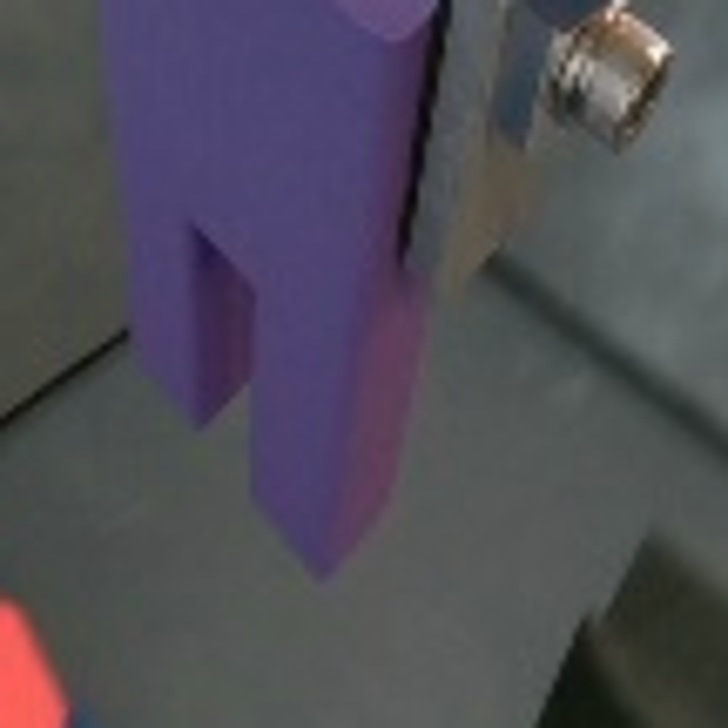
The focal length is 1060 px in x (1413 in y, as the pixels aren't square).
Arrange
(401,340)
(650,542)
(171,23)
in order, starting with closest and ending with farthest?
(171,23) < (401,340) < (650,542)

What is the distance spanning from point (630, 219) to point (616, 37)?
55.3 cm

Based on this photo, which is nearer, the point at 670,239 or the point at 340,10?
the point at 340,10

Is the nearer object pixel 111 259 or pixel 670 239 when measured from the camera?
pixel 111 259

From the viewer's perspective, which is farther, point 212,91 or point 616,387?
point 616,387

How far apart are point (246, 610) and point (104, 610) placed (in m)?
0.063

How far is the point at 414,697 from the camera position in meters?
0.468

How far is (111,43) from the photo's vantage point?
0.150 metres

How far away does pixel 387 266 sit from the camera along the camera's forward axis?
13.7cm

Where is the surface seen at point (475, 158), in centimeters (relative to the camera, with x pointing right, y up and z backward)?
(1.2, 1.7, -11.7)

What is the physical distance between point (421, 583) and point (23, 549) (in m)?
0.183

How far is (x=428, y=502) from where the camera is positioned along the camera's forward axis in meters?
0.538

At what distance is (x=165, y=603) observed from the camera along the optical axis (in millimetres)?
462

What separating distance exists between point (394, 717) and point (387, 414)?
1.015 feet

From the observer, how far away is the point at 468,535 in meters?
0.531

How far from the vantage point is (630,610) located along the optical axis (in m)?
0.507

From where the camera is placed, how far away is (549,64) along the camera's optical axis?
110 millimetres

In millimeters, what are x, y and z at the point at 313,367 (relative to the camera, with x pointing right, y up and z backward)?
(-8, 0, -153)

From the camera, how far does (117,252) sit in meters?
0.543

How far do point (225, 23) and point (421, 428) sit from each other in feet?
1.470

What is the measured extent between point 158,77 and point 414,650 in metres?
0.364

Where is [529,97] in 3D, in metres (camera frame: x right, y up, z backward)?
(0.017, 0.021, -0.112)

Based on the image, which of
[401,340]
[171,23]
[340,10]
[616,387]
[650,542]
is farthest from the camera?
[616,387]
